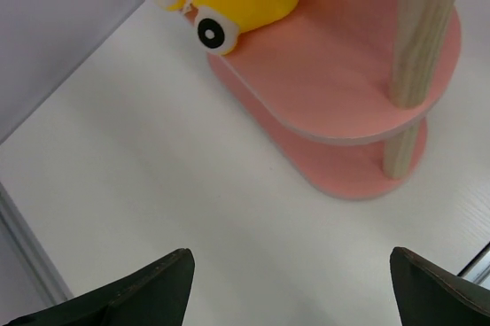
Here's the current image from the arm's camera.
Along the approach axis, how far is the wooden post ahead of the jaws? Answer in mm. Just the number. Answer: 123
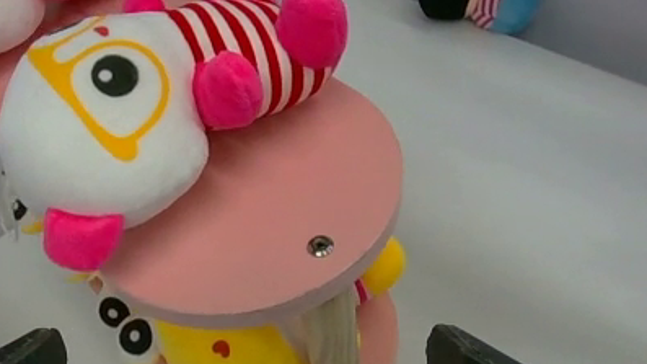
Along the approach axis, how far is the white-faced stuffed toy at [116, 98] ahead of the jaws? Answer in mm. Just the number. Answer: 156
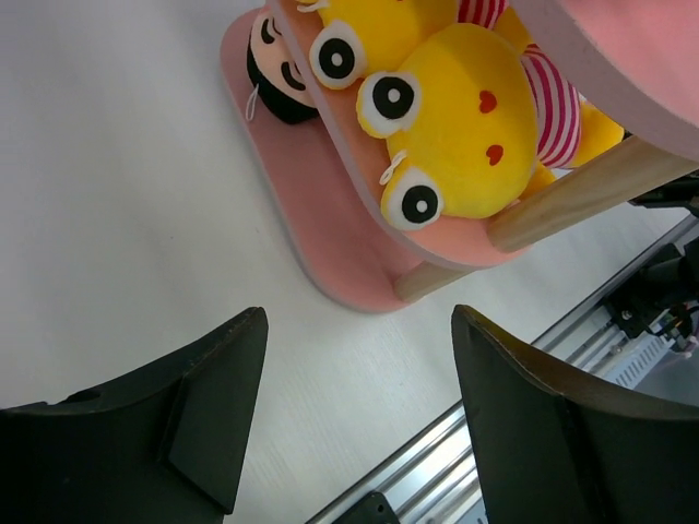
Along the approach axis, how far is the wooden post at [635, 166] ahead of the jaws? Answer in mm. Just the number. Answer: 94
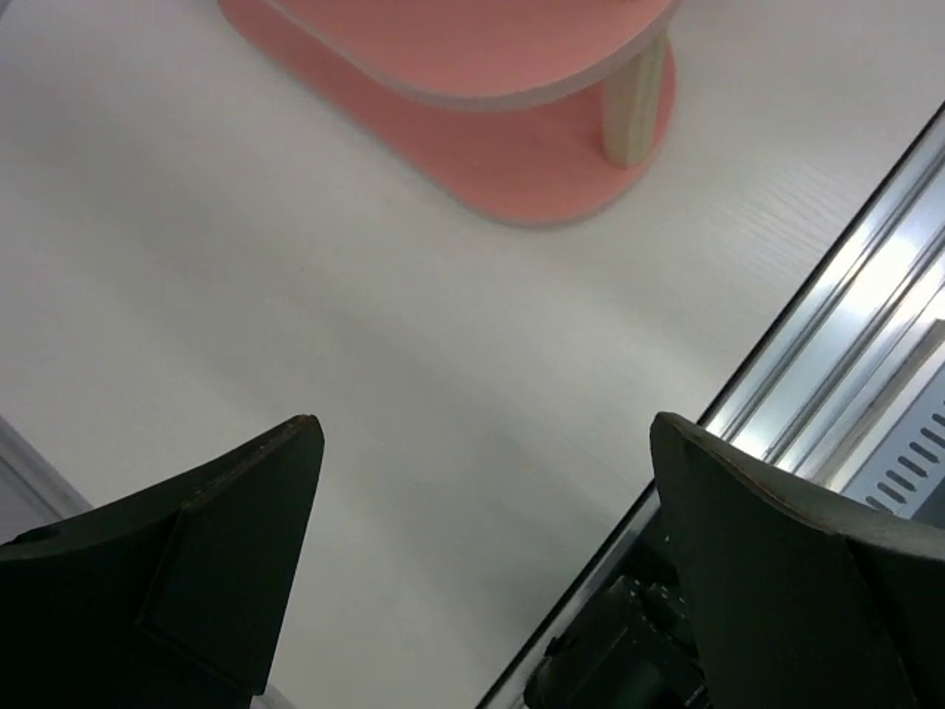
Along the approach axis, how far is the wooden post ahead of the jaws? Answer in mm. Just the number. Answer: 198
